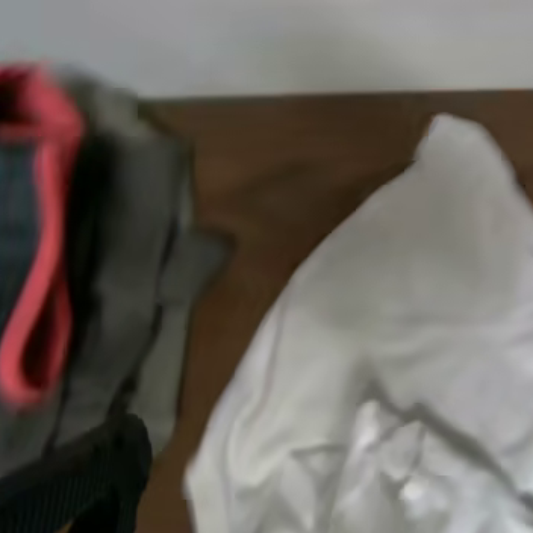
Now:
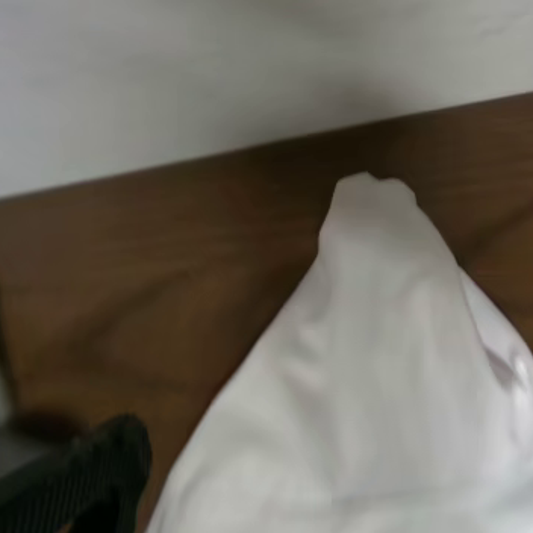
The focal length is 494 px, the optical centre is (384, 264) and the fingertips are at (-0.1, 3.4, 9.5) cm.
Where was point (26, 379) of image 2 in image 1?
[203, 206]
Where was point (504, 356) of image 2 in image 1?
out of view
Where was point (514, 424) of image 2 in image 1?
out of view
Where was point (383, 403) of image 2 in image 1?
[445, 258]
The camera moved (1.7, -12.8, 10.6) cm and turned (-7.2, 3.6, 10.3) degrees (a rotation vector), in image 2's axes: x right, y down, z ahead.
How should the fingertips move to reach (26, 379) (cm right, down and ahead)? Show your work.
Same point in image 1: (203, 206)
Lens distortion: small
Without the rotation = (203, 206) rotated by (7.2, -3.6, -10.3) degrees = (150, 178)
Parallax in y = 178 - 379 = -201 px
Pixels from centre = 178 - 264 = -86 px
Depth = (focal length * move down - pixels from centre * move ahead) / parallax = (494 * (-12.8) - (-86) * 10.6) / (-201) = (-6323.2 - (-911.6)) / (-201) = -5411.6 / (-201) = 26.9 cm
Right of the camera ≈ -19.8 cm
Down from the camera ≈ 6.3 cm
From the fingertips = (right, down, depth) - fingertips = (-19.8, 6.3, 26.9) - (-0.1, 3.4, 9.5) = (-19.7, 2.9, 17.4) cm
Between the fingers? no
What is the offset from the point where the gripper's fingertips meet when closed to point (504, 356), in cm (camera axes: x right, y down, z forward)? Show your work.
Same point in image 1: out of view, so can't triangulate
Depth ≈ 26.1 cm
Right of the camera = (x - centre x) * depth / focal length = (504 - 384) * 26.1 / 494 = 6.3 cm
Down from the camera = (y - centre y) * depth / focal length = (356 - 264) * 26.1 / 494 = 4.9 cm
From the fingertips = (right, down, depth) - fingertips = (6.3, 4.9, 26.1) - (-0.1, 3.4, 9.5) = (6.4, 1.5, 16.6) cm
Between the fingers? no
